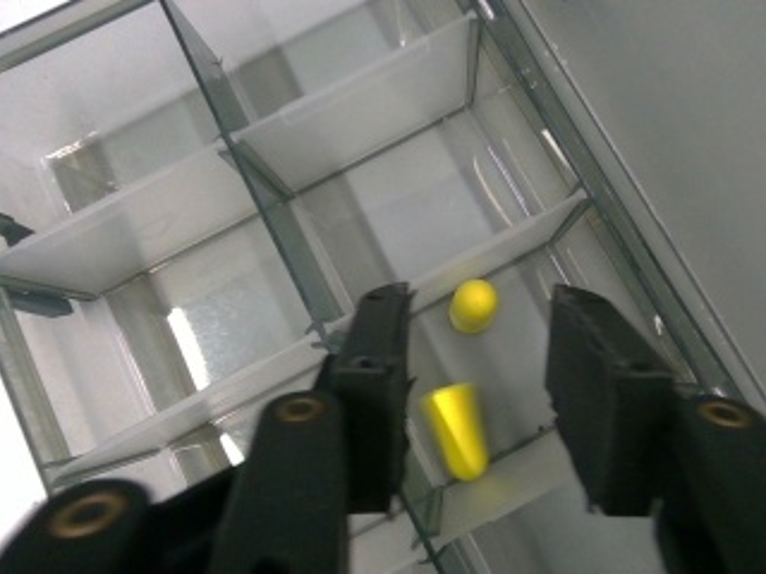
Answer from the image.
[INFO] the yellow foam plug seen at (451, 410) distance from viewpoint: 5 in
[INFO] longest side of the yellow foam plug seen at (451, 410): 1 in
